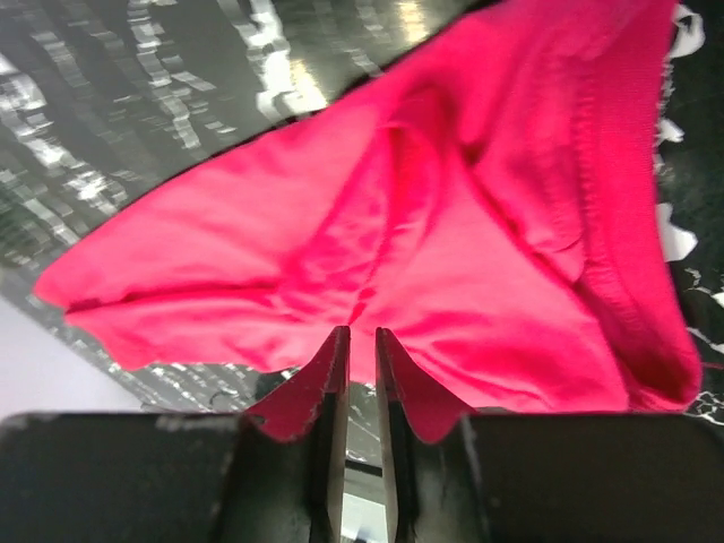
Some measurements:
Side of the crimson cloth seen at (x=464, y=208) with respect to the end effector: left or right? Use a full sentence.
To bring the tool in line with the crimson cloth seen at (x=464, y=208), nudge it right.
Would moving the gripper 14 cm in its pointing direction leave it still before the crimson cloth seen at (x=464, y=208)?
No.
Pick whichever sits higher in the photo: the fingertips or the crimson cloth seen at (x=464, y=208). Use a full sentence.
The crimson cloth seen at (x=464, y=208) is higher in the photo.
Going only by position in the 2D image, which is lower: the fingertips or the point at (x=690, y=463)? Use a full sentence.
In the 2D image, the point at (x=690, y=463) appears lower than the fingertips.
